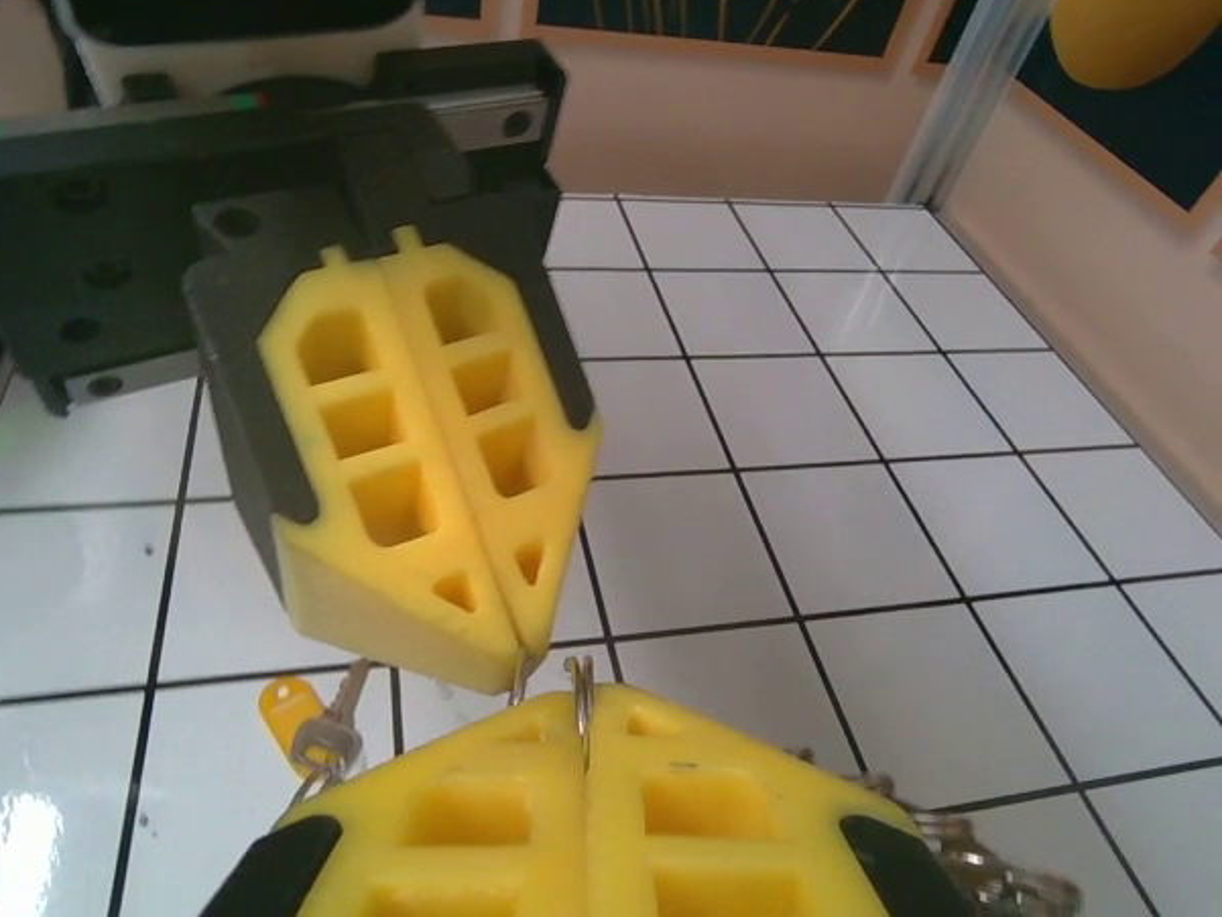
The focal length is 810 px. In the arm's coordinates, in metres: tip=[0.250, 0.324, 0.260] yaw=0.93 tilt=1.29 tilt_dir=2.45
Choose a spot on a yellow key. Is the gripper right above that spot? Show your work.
Yellow key: at (295, 722)
Going straight down, the gripper lands: below the picture
Error right in the picture ≈ -0.076 m
Error up in the picture ≈ 0.115 m
Picture right, in the arm's axes = (cos(yaw), sin(yaw)) = (cos(0.93), sin(0.93)) = (0.598, 0.802)
Picture up, in the arm's axes = (-sin(yaw), cos(yaw)) = (-0.802, 0.598)
Move = error right × picture right + error up × picture up = -0.076 × (0.598, 0.802) + 0.115 × (-0.802, 0.598) = (-0.138, 0.008) m
Goal = tip + move = (0.250, 0.324) + (-0.138, 0.008) = (0.112, 0.332) m
Distance to move = √((-0.138)² + 0.008²) = 0.138 m
Lined up (within 0.02 m)? 0.138 ≥ 0.02, so no
